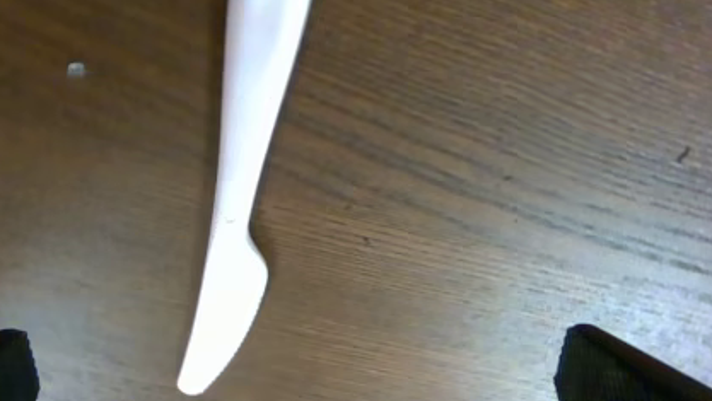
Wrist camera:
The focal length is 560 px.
Say the depth of the white plastic knife at 236,195. [millimetres]
Answer: 177 mm.
Estimate the camera's range to the surface at 87,376. [millimetres]
Answer: 219 mm.
Quick one: depth of the surface at 369,255? [millimetres]
Answer: 198 mm.
What's the depth of the surface at 369,41 in this frame? [millimetres]
Answer: 162 mm.
Where along the depth axis is the surface at 653,46, counting from the camera? [millimetres]
Answer: 167 mm.
Is the surface at 588,395 nearer to the camera than the surface at 192,350, or the other way round?
Answer: The surface at 588,395.
What depth does the camera see the surface at 379,381 at? [millimetres]
Answer: 226 mm.
